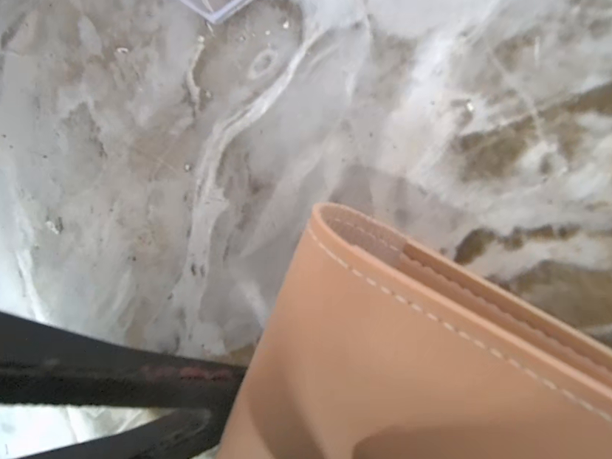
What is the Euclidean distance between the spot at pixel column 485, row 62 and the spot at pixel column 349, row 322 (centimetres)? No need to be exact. About 6 centimeters
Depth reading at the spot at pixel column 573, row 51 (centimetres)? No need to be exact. About 9 centimeters
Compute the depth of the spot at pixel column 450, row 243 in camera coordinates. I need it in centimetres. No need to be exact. About 10 centimeters
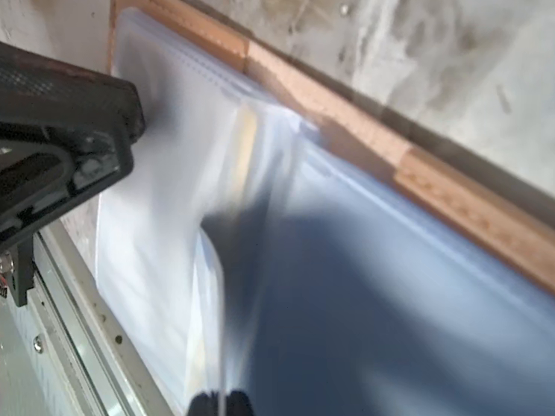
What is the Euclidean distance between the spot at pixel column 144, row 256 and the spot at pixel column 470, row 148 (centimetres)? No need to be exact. About 11 centimeters
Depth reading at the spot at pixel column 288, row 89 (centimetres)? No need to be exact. About 10 centimeters
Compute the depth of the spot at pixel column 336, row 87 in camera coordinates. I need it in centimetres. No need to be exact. About 9 centimeters
